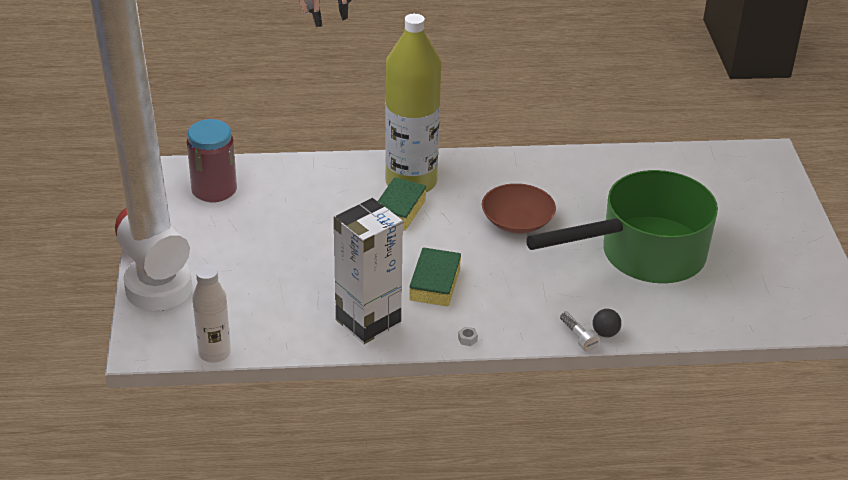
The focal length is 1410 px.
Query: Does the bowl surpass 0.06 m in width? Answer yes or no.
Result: yes
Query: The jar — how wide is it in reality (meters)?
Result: Close to 0.07 m.
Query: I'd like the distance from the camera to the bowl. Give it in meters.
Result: 2.33 m from the camera.
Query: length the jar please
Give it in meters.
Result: Around 0.13 m, longest side.
